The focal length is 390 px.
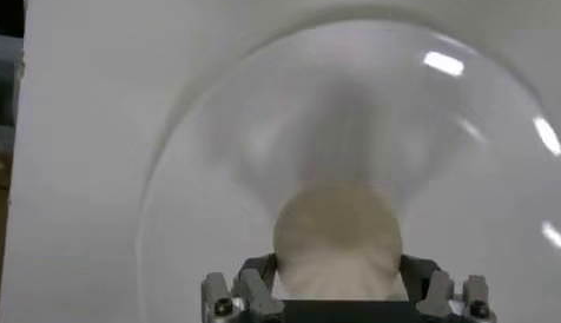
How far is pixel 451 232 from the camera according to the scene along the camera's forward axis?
280 mm

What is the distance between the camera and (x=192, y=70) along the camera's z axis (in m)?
0.280

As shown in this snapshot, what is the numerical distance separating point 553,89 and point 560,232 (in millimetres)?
114

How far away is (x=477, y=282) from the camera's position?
161 mm

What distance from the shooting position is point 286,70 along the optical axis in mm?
262

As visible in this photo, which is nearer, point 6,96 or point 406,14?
point 406,14

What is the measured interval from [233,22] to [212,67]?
0.035 m

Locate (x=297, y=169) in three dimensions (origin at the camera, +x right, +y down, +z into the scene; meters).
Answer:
(0.013, 0.006, 0.275)

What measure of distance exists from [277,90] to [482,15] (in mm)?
172

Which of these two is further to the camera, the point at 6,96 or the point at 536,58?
the point at 6,96

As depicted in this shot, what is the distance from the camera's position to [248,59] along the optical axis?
259 mm

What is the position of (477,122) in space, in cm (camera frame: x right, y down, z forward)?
(14.7, -3.0, 27.4)

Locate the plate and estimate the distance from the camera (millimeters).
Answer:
(292, 107), 270 millimeters

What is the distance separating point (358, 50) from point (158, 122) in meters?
0.147

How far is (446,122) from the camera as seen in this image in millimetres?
276

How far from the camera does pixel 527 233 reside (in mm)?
278

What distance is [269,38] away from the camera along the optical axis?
282 mm

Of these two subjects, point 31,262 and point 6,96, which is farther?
point 6,96
